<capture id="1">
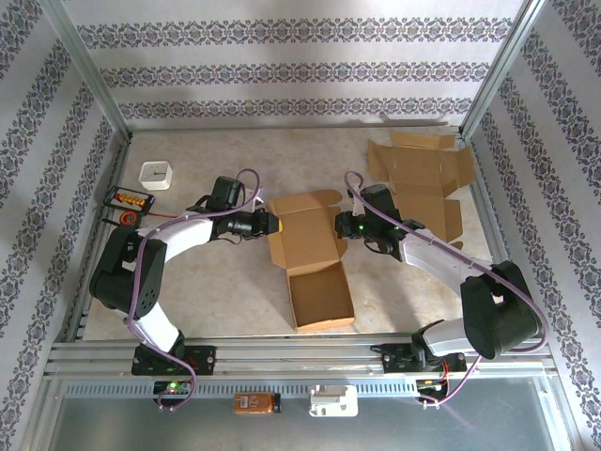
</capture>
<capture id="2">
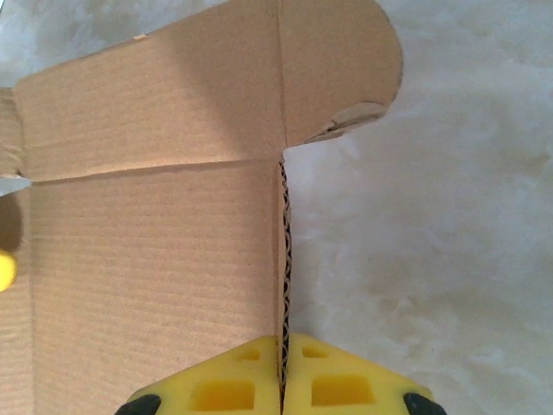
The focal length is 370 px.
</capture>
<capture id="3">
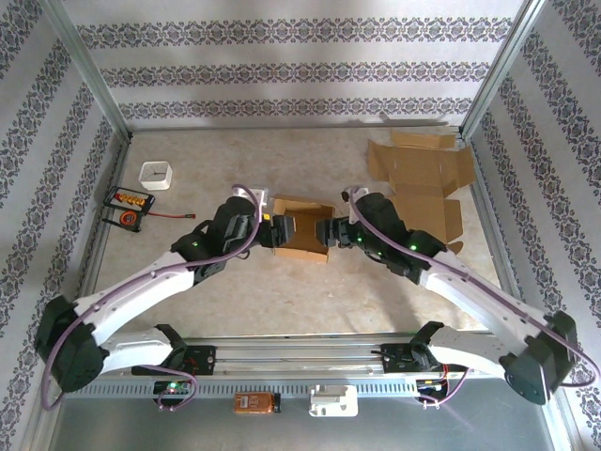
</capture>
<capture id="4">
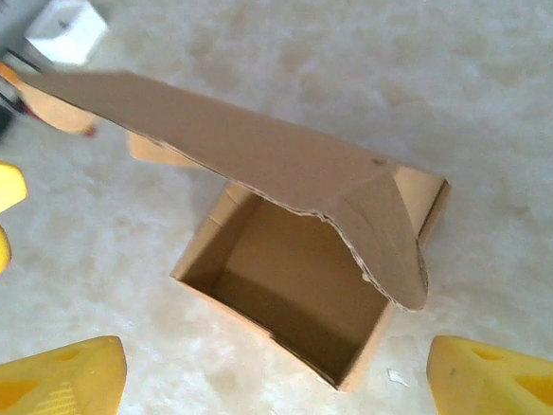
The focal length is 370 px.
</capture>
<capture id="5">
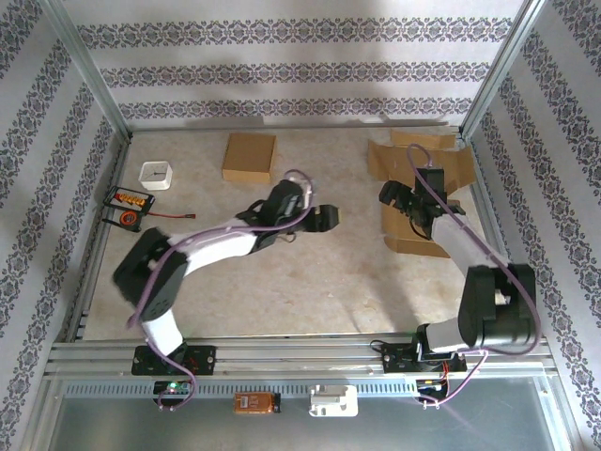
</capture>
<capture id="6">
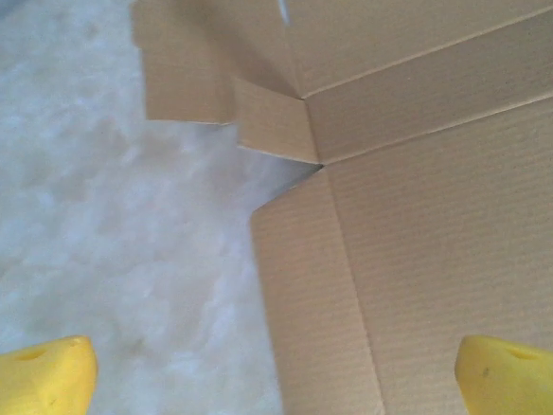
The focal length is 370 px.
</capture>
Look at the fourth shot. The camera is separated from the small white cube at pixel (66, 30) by 52.8 centimetres.
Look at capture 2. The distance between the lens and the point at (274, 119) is 11.6 centimetres.
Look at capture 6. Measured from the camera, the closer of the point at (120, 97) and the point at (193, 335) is the point at (193, 335).
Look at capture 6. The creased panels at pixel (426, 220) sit 19.1 centimetres from the camera.
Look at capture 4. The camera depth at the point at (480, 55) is 34.2 centimetres.
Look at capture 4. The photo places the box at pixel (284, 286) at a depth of 30.8 centimetres.
